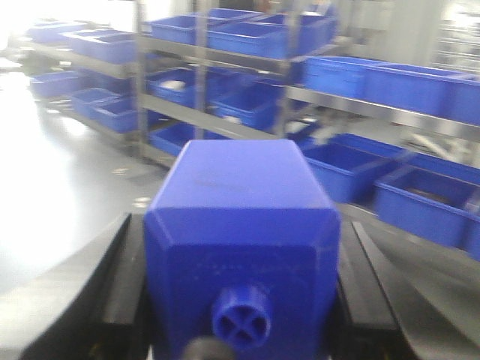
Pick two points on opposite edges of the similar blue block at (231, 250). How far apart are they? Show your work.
Actual span: about 4.2 cm
Opposite edges: (145, 250), (338, 250)
Apparent span = 338 - 145 = 193 px
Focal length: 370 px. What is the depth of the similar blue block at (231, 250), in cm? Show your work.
Distance = focal length * actual span / apparent span = 370 * 4.2 / 193 = 8.1 cm
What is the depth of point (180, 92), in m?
2.523
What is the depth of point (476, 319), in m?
1.668
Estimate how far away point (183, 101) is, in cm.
255.0
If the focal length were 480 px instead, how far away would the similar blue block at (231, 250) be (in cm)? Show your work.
Distance = focal length * actual span / apparent span = 480 * 4.2 / 193 = 10.4 cm
